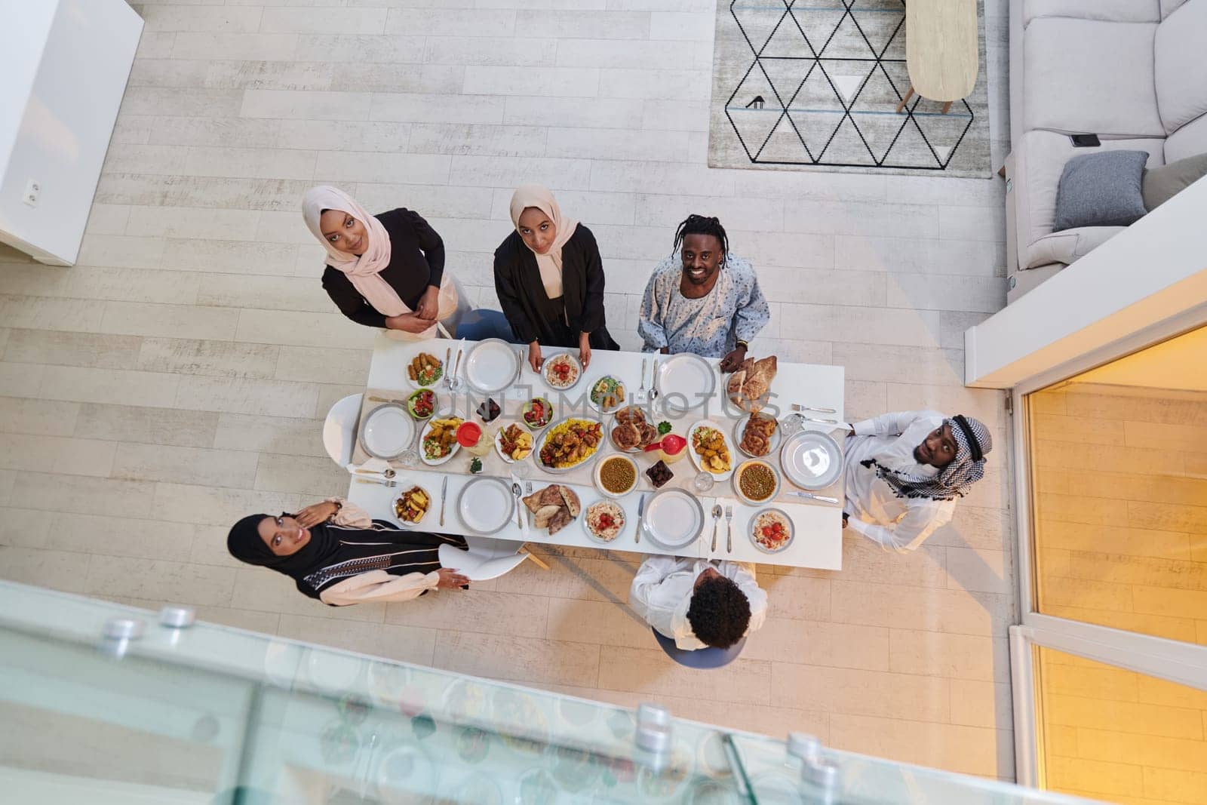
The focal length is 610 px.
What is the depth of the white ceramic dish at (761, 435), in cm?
282.8
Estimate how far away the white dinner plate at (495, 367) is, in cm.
305.1
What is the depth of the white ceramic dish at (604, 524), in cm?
278.7
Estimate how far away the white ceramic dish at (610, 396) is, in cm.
293.6
